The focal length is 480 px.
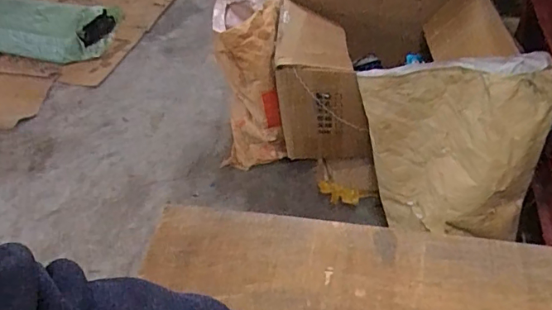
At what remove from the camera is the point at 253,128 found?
165.3 cm

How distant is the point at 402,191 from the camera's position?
1.295m

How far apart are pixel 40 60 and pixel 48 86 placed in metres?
0.285

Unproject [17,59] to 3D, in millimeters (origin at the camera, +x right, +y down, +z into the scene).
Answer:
(-1239, -461, 2255)

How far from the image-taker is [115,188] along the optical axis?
5.719ft

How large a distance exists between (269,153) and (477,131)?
29.36 inches

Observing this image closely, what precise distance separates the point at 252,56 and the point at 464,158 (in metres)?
0.634

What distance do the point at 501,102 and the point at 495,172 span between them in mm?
156

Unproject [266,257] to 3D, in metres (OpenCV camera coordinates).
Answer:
(-0.014, 0.140, 0.661)

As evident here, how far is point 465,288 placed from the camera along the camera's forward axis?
618 mm

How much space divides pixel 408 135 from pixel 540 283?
24.97 inches

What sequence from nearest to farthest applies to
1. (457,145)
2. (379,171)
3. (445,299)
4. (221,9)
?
(445,299) < (457,145) < (379,171) < (221,9)

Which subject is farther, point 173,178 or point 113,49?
point 113,49

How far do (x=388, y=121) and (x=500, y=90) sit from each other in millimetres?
261

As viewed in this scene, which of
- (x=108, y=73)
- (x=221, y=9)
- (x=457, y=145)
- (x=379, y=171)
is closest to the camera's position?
(x=457, y=145)

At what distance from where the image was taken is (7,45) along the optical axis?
2.286 metres

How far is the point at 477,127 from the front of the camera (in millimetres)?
1126

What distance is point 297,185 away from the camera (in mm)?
1694

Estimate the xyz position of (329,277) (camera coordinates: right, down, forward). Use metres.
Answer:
(0.071, 0.161, 0.639)

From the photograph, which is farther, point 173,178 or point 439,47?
point 173,178

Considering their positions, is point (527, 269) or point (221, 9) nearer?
point (527, 269)

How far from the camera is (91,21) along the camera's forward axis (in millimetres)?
2270

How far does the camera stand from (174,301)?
19.5 centimetres
